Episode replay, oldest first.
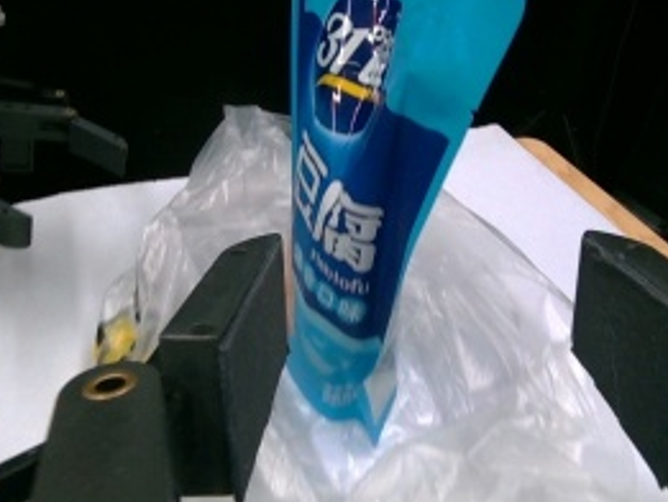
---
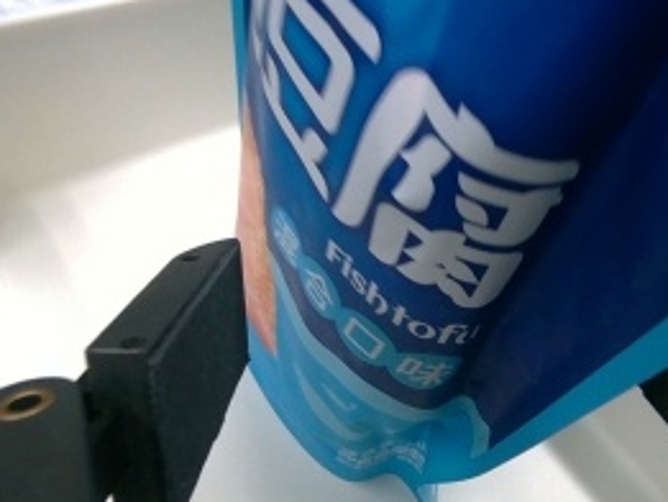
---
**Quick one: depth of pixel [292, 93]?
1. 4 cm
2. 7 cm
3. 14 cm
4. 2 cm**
2

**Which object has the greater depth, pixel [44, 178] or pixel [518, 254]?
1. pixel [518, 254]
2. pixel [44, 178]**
2

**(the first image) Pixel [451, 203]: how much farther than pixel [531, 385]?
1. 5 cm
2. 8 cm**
2

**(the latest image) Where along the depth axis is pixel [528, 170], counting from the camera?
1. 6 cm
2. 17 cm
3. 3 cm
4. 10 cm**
1

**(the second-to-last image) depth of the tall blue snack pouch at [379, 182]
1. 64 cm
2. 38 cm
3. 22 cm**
3

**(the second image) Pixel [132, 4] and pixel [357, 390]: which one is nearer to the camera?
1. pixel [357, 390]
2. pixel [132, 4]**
1

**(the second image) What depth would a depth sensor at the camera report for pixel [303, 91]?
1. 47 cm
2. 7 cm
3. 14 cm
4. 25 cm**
2

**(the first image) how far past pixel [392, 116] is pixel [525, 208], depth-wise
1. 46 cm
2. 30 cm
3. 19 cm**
2

